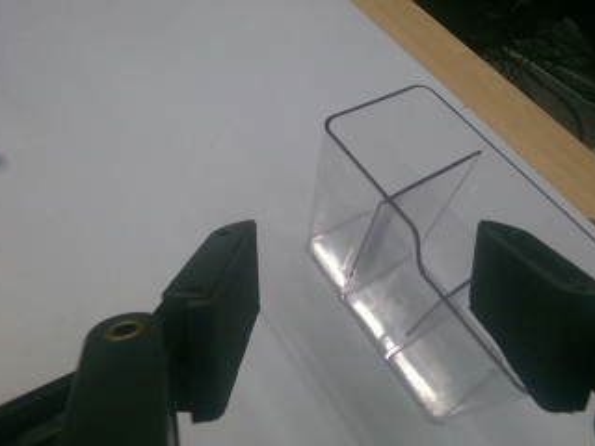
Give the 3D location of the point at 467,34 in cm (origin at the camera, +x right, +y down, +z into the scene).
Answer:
(69.9, -77.5, 161.0)

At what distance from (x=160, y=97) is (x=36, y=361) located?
196 millimetres

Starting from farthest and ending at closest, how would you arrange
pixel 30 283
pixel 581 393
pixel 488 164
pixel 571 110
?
pixel 571 110 > pixel 30 283 > pixel 488 164 > pixel 581 393

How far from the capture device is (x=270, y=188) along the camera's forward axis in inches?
10.77

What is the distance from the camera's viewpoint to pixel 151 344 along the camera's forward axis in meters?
0.062

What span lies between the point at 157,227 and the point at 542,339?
220mm

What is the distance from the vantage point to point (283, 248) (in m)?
0.250

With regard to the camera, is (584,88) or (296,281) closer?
(296,281)

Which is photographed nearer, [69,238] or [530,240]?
[530,240]

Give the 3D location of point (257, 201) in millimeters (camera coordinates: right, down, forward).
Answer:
(-26, -14, 266)

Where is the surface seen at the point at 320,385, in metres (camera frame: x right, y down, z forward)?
(0.012, 0.084, 0.207)

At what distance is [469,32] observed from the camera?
161.1 centimetres

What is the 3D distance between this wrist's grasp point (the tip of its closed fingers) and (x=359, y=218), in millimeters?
70

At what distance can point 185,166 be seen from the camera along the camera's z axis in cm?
27.7

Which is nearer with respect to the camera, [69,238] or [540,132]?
[69,238]

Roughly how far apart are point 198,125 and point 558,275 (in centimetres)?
27.0

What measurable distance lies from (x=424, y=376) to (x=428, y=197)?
9.2 centimetres

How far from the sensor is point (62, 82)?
0.307 m

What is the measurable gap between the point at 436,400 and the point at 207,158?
0.675ft

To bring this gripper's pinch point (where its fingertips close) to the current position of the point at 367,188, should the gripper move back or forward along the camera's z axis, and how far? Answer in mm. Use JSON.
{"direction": "forward", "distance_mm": 51}

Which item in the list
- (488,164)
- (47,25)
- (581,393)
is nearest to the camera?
(581,393)

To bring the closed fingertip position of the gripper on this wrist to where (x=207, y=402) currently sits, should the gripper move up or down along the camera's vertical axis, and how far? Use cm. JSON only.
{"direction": "down", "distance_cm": 2.5}

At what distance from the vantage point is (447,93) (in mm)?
350

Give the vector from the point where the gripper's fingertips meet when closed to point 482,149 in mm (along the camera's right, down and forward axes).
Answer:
(75, -43, 82)

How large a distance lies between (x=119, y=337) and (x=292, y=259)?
0.600ft

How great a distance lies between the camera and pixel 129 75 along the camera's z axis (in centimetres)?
32.0

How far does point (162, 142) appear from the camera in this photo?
0.286 meters
